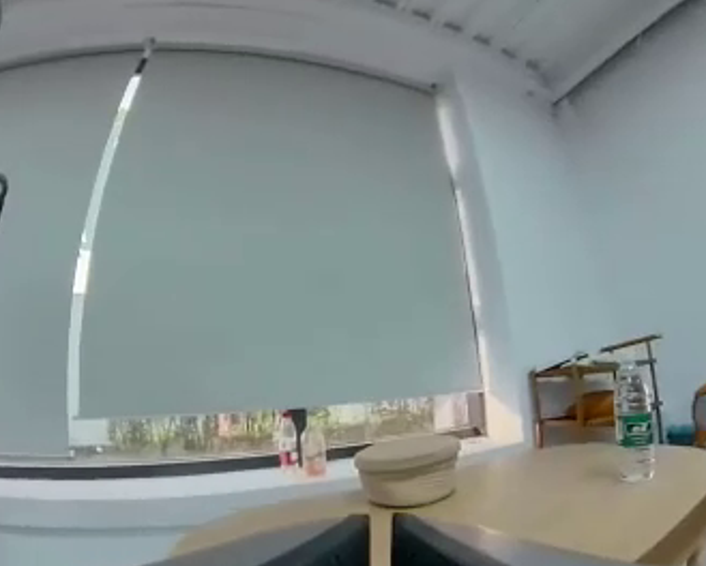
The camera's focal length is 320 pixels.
How much extra depth does the spot at pixel <209, 112> have over the spot at pixel <249, 427>? A rough figure will do. Say it as you would aloud. Answer: thirty-eight centimetres
i need the depth for the table located at <554, 502>
A rough figure will do. Say it as you would aloud. Answer: thirty-nine centimetres
Give me the depth of the spot at pixel <479, 416>. A rough figure will do. Say it as you would aloud. Answer: one hundred fifty-seven centimetres
Are the camera and the spot at pixel <230, 73> more than 240 centimetres apart? Answer: no
Depth of the spot at pixel <333, 123> from the viewer? A rough figure will do. Say it as you would aloud. Answer: one hundred eighty-seven centimetres
distance from camera to the spot at pixel <408, 110>? A rough figure will do. Say it as you would aloud. Answer: two hundred fourteen centimetres
Tell me the distance between the camera and the spot at pixel <230, 303>. A rough figure will do. Say it as you would aloud. Answer: one hundred thirty-four centimetres
Roughly how far is the table located at <554, 502> from the spot at pixel <209, 112> in the actual scene? A rough figure will do. Say it as you would aloud. Answer: two hundred ten centimetres
